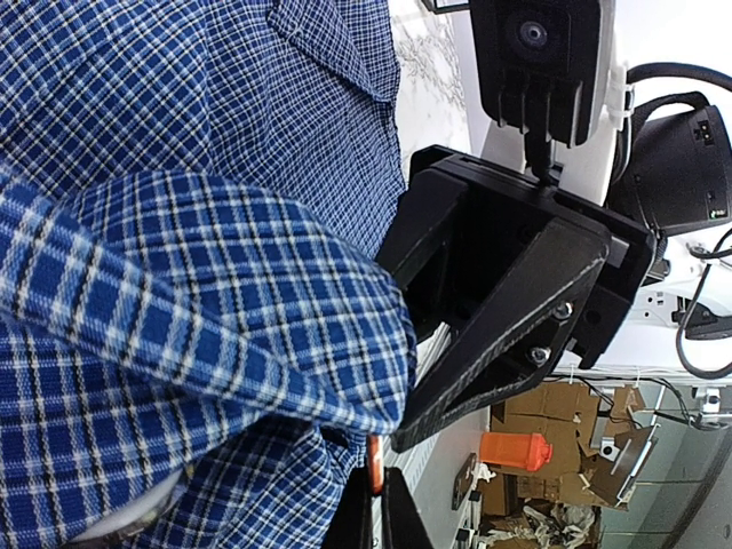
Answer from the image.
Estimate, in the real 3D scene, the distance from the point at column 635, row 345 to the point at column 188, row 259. About 34.5 inches
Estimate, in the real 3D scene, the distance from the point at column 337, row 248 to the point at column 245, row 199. About 0.9 inches
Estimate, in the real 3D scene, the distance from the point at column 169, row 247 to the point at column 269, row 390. About 1.2 inches
